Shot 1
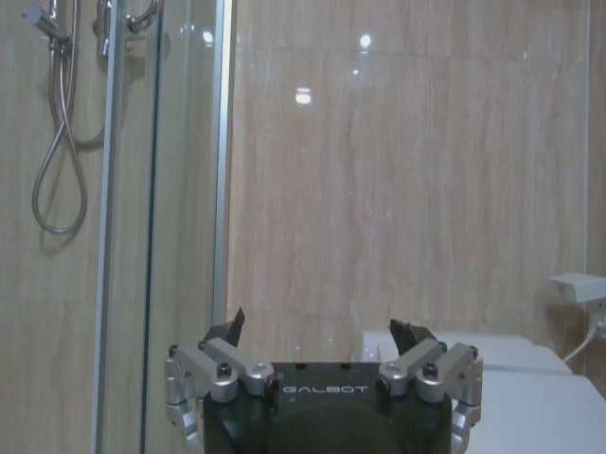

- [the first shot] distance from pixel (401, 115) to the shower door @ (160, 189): 69.8 cm
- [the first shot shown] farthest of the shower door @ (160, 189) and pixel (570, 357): Pixel (570, 357)
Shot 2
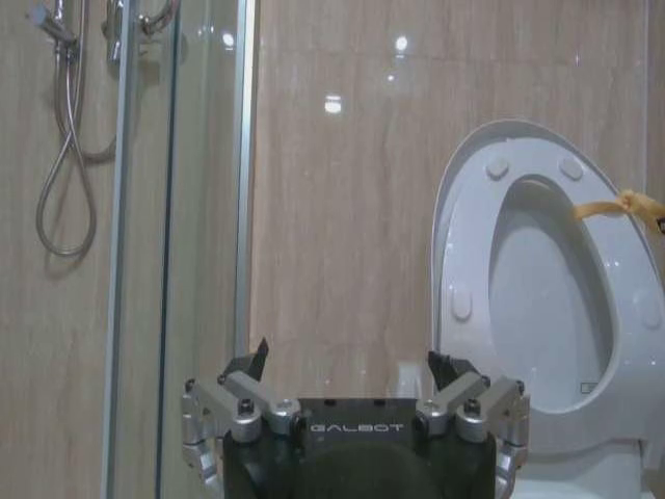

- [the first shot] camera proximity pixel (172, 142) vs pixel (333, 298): Pixel (172, 142)
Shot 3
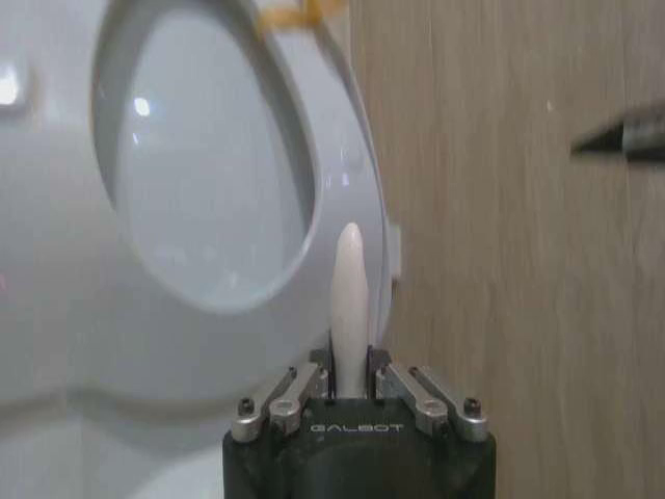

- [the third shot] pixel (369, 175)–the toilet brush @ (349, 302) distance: 23.7 cm
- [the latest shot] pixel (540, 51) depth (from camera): 54.7 cm
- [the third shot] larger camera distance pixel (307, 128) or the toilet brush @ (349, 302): Pixel (307, 128)
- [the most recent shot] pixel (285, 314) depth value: 32.1 cm
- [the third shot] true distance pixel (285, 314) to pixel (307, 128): 16.0 cm
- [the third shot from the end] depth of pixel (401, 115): 91.3 cm
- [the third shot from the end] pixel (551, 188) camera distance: 89.4 cm
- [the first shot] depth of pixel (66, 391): 85.5 cm
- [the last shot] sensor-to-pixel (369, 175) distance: 39.9 cm
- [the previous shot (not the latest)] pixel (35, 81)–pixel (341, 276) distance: 93.0 cm
